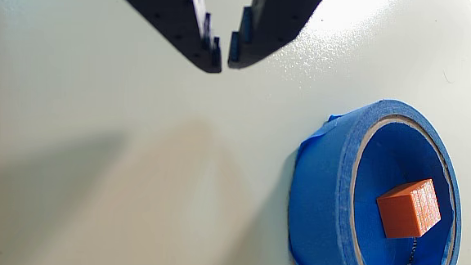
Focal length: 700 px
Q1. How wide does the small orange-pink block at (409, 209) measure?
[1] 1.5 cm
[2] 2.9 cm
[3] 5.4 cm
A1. 1

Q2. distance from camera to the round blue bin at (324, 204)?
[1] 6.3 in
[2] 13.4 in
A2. 1

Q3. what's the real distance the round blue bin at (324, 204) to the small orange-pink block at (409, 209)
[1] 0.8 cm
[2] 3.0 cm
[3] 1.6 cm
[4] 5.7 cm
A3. 2

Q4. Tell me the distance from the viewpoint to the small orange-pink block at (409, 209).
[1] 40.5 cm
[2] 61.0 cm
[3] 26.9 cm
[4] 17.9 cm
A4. 4

